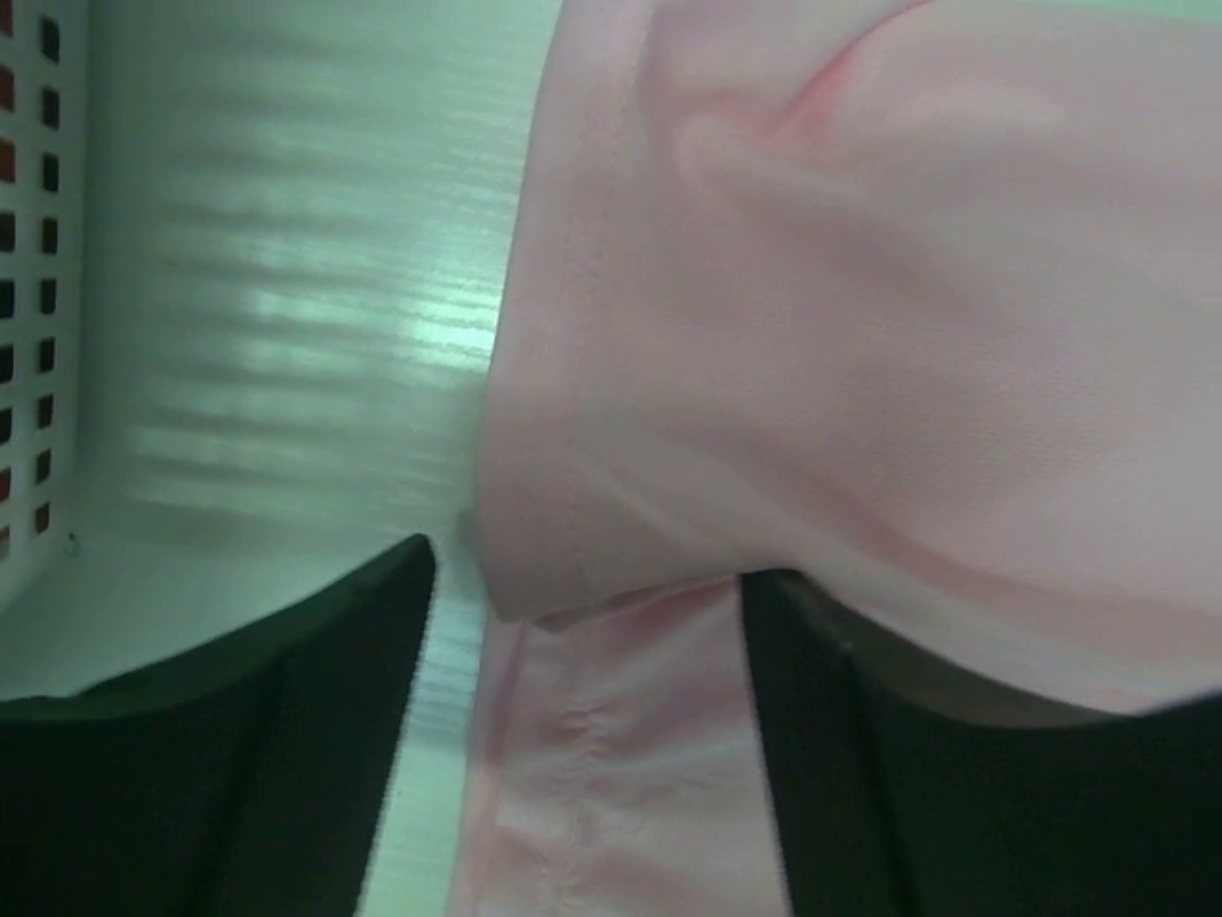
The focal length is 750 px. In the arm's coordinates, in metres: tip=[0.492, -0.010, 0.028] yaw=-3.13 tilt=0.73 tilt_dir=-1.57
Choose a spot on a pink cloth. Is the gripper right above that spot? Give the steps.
Pink cloth: at (863, 314)
Spot straight below the gripper: (581, 544)
Gap right in the image: about 0.056 m
Gap up in the image: about 0.046 m
Image right, in the arm's axes = (cos(yaw), sin(yaw)) = (cos(-3.13), sin(-3.13)) = (-1.000, -0.012)
Image up, in the arm's axes = (-sin(yaw), cos(yaw)) = (0.012, -1.000)
Move = gap right * image right + gap up * image up = 0.056 * (-1.000, -0.012) + 0.046 * (0.012, -1.000) = (-0.055, -0.047) m
New position = tip + move = (0.492, -0.010) + (-0.055, -0.047) = (0.437, -0.057) m
Distance to move = sqrt((-0.055)^2 + (-0.047)^2) = 0.072 m
Lined up (within 0.02 m)? 0.072 >= 0.02, so no
